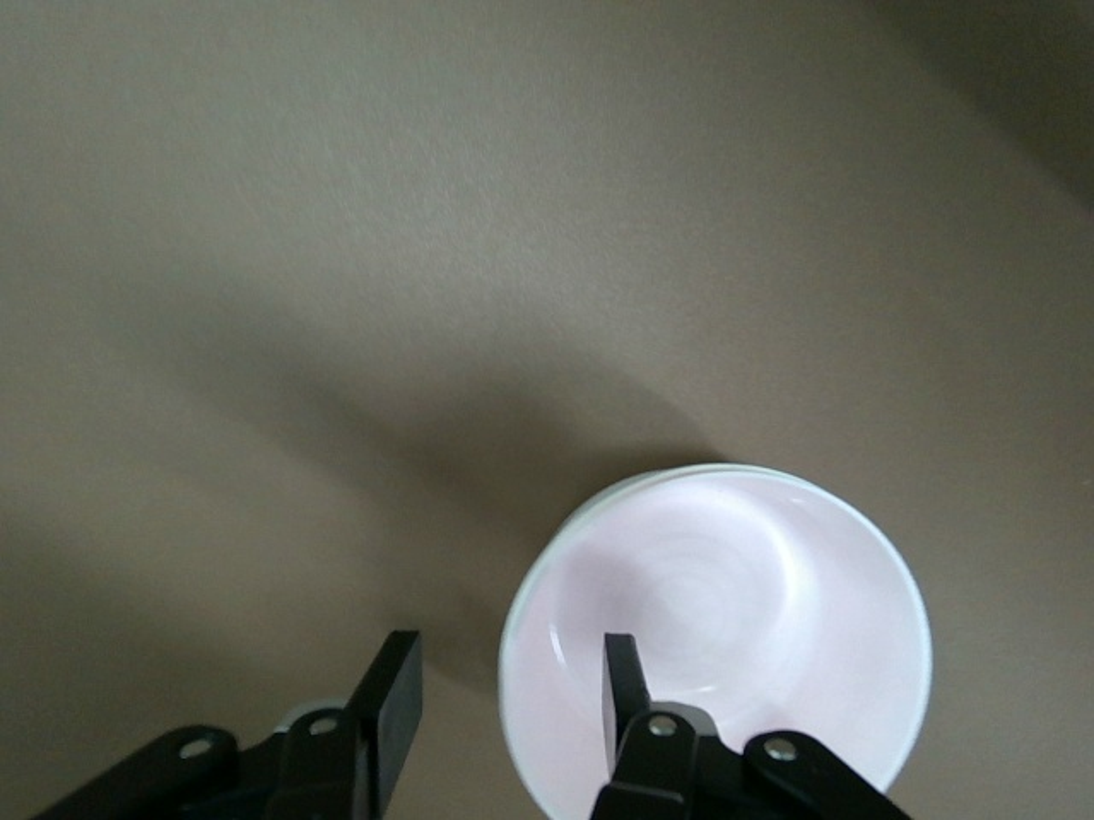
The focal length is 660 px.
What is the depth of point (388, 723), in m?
0.13
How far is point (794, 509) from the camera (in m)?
0.21
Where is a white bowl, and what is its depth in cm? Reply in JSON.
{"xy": [773, 610], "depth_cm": 22.1}
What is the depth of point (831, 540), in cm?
20.6
